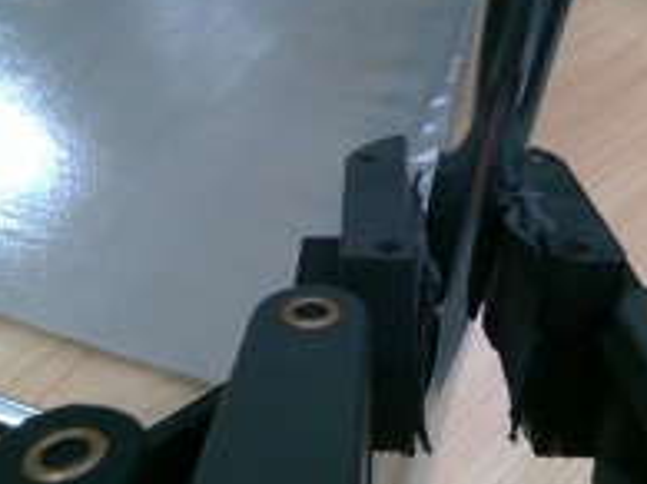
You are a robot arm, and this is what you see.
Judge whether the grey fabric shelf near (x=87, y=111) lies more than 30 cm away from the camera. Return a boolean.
false

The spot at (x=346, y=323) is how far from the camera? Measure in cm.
~7 cm

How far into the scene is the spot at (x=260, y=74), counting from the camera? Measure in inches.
~11 in

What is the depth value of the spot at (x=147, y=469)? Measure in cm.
~6 cm

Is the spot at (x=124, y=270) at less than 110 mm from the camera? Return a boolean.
false

